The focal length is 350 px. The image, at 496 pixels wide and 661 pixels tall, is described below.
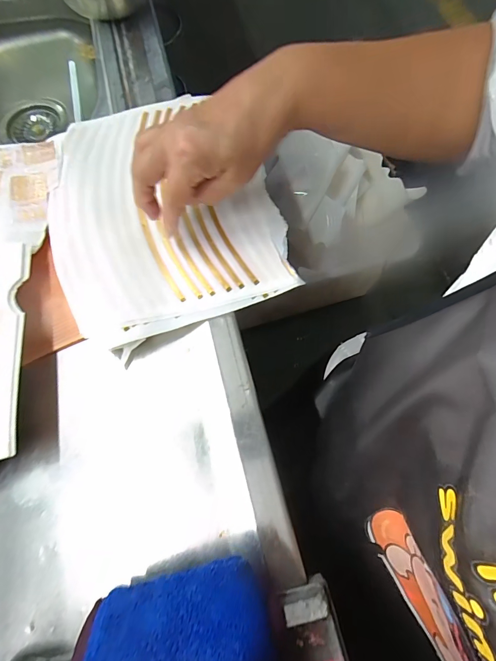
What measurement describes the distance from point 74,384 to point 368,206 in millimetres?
867

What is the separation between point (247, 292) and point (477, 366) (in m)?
0.188

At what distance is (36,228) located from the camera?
332 millimetres

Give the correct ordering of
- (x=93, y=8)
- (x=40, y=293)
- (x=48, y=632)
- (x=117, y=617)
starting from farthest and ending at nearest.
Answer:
(x=93, y=8)
(x=40, y=293)
(x=48, y=632)
(x=117, y=617)

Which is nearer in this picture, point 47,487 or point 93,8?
point 47,487

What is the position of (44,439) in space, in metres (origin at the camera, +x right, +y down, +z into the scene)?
(-0.165, 0.089, 0.284)

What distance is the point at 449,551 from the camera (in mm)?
164

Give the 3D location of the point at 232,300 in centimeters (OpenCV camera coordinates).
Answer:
(-1.3, -2.6, 30.1)

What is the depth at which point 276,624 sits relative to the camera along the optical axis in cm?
19.0

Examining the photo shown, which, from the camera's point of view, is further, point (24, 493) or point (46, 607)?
point (24, 493)

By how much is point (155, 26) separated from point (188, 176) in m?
0.369

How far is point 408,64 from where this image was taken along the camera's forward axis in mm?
251

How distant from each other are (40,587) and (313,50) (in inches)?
16.44

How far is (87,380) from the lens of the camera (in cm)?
30.2

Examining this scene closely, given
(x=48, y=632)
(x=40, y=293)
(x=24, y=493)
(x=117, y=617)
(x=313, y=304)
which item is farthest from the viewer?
(x=313, y=304)

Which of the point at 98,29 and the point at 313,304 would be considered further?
the point at 313,304

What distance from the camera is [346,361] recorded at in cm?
37.3

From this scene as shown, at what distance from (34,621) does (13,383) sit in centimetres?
16.2

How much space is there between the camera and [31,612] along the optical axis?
238mm

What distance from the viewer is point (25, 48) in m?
0.589

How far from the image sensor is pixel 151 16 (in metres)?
0.473

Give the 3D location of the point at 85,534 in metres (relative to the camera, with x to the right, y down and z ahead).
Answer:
(-0.121, 0.152, 0.261)

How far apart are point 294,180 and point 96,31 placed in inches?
19.44
